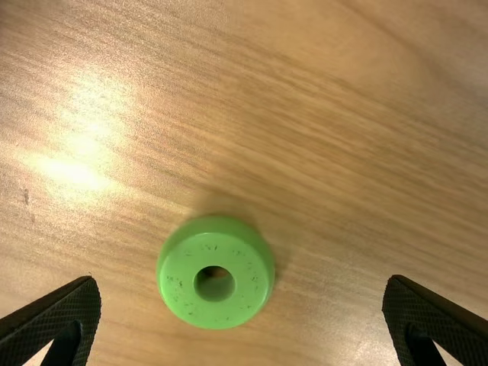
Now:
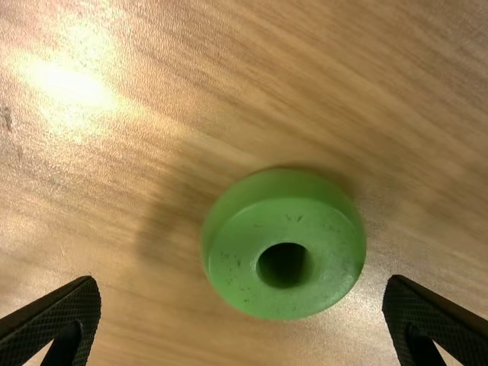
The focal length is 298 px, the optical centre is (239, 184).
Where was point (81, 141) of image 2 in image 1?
[74, 207]
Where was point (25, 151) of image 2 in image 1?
[36, 217]
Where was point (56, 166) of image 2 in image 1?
[57, 226]
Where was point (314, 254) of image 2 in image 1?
[232, 273]
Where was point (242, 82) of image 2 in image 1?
[176, 161]
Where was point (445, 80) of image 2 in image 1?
[309, 148]
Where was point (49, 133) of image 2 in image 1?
[53, 203]
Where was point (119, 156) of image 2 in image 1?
[99, 216]
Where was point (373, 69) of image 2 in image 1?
[259, 145]
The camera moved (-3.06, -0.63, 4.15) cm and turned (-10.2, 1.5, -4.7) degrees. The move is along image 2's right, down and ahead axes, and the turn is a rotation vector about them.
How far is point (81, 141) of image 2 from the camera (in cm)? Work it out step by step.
In image 1: (74, 207)
Lens distortion: small
Corrected for the turn = (74, 207) rotated by (10.2, -1.5, 4.7) degrees = (63, 140)
Shift in x = 63 − 81 = -18 px
Pixels from centre = 63 − 239 = -176 px
Depth = (focal length × move right − pixels from centre × move ahead) / shift = (298 × (-3.06) − (-176) × 4.15) / (-18) = (-911.88 − (-730.4)) / (-18) = -181.48 / (-18) = 10.1 cm
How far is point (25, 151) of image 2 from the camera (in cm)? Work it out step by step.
In image 1: (36, 217)
Lens distortion: small
Corrected for the turn = (36, 217) rotated by (10.2, -1.5, 4.7) degrees = (24, 147)
Shift in y = 147 − 151 = -4 px, too small to triangulate
Estimated depth ≈ 9.6 cm
